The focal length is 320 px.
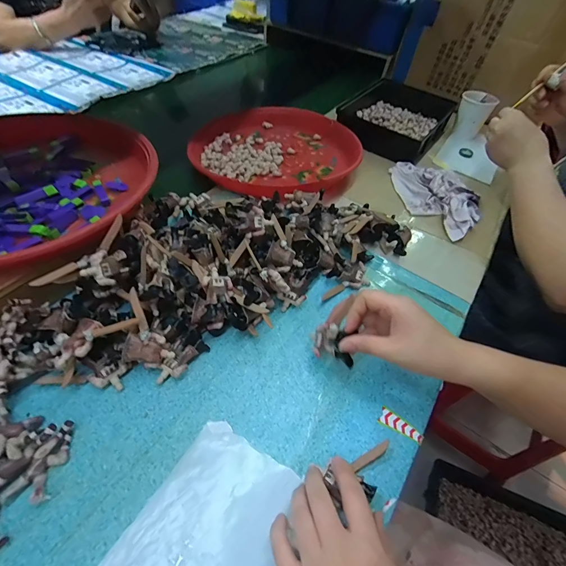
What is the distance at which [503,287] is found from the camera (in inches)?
23.37

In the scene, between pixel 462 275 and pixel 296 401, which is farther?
pixel 462 275

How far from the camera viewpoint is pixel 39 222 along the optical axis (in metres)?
0.37

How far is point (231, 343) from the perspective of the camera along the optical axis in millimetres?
377

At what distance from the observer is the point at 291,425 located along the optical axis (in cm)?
32.8

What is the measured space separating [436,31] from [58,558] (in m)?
1.04

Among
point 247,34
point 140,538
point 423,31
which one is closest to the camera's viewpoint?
point 140,538

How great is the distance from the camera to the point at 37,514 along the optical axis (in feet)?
0.87

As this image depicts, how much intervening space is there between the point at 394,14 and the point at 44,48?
90.3 cm

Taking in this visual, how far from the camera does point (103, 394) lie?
1.079ft

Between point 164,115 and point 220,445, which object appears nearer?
point 220,445

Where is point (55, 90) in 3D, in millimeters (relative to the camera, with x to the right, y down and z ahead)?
(-512, -435, 724)

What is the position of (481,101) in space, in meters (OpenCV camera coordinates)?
(0.417, -0.381, 0.675)

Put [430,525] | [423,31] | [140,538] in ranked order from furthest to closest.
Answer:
[423,31], [430,525], [140,538]

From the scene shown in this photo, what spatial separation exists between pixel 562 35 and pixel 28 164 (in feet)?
3.00

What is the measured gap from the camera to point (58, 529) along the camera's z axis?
261 millimetres

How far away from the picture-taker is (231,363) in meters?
0.36

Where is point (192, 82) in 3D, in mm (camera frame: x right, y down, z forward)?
(-296, -658, 1055)

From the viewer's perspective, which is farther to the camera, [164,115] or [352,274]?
[164,115]

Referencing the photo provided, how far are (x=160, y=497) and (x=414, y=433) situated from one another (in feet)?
0.83

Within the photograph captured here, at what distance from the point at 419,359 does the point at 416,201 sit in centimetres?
36.3

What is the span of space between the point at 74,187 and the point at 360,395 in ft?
1.43

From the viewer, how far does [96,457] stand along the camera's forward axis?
0.29m
